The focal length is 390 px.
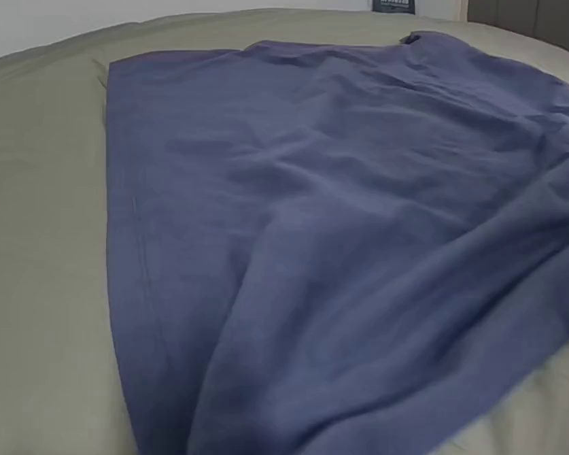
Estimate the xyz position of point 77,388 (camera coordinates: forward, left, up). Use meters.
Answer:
(0.122, 0.077, -0.061)

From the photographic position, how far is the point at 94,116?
0.32 m

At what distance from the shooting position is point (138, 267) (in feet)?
0.57

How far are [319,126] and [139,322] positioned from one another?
0.693 feet

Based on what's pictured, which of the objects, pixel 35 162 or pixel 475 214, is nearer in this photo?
pixel 475 214

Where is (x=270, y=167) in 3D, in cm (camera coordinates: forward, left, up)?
(24.0, 0.8, 3.7)

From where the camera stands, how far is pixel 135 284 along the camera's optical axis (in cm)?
16.4

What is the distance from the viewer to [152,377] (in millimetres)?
129

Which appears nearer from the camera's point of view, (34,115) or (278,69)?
(34,115)

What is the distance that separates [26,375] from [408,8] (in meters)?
1.51

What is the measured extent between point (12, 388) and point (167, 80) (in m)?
0.35

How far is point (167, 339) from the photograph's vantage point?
14.4cm

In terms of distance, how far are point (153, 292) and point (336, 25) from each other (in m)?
0.73

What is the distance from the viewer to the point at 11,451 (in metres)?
0.10

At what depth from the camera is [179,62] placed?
433 mm

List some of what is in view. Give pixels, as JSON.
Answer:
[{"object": "blue shirt", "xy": [334, 230]}]

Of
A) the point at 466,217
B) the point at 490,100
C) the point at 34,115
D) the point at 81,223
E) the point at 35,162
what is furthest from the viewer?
the point at 490,100

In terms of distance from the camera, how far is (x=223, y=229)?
195 millimetres
